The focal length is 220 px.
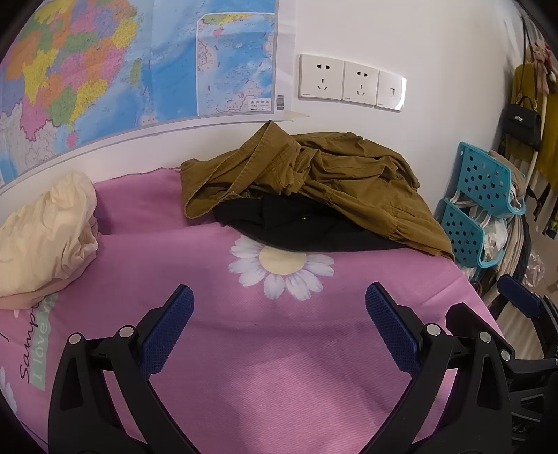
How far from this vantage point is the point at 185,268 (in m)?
0.266

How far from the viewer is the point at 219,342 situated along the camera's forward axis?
0.632 feet

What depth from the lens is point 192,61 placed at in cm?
24.5

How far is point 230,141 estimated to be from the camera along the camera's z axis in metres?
0.353

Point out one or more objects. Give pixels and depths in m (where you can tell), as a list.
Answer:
- teal tiered rack (481, 202)
- olive-brown jacket (335, 174): 0.327 m
- pink bedsheet (279, 349): 0.191 m
- cream garment (45, 238)
- black garment (300, 226): 0.312 m

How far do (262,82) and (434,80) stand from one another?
1.624 ft

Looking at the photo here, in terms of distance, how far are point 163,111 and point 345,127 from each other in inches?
13.87

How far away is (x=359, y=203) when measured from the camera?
0.300 m

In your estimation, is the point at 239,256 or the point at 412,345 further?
the point at 239,256

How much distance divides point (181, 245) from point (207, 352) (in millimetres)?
168

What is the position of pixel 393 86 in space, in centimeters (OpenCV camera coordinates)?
(26.3, -32.9, 35.8)

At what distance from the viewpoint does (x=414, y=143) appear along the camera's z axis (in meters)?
0.471

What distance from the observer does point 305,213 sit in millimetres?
329

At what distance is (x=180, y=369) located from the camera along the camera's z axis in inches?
6.38

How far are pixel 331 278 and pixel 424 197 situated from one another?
584 mm

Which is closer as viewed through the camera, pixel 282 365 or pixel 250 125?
pixel 282 365

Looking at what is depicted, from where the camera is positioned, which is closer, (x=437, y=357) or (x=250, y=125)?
(x=437, y=357)

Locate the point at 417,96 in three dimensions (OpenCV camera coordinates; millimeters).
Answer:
(358, -344, 389)
